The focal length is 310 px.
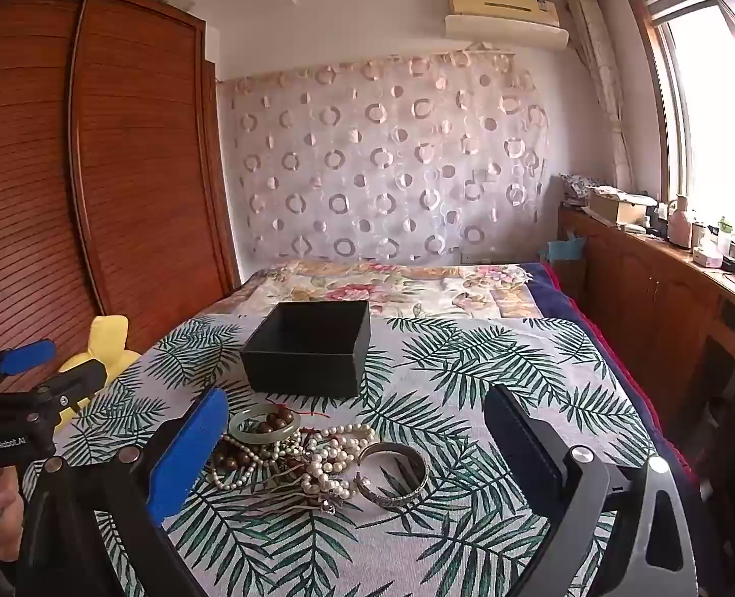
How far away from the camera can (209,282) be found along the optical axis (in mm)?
1324

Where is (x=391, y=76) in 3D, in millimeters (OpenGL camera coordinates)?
(177, 1506, -1734)

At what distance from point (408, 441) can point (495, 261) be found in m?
2.09

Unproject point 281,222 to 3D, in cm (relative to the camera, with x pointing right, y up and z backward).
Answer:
(-64.9, 57.5, -226.4)

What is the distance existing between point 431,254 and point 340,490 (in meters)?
2.11

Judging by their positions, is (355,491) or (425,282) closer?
(355,491)

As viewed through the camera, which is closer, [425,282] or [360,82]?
[425,282]

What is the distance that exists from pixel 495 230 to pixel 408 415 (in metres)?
2.03

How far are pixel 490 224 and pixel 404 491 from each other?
2101 mm

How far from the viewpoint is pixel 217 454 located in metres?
0.24

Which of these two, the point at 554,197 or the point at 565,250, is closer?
the point at 565,250

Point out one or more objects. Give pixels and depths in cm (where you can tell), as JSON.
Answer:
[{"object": "silver bangle", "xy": [394, 476]}, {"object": "open black box", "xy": [310, 349]}, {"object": "yellow plush toy", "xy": [99, 349], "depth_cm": 49.9}, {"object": "pale green bangle", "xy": [261, 428]}, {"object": "leaf-print bedspread", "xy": [460, 542], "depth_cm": 16.3}]

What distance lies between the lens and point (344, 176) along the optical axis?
2.07 metres

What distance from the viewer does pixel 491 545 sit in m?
0.16

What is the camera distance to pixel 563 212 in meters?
1.83

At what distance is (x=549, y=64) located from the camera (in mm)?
1473

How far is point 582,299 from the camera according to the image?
5.324 feet

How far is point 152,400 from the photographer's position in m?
0.32
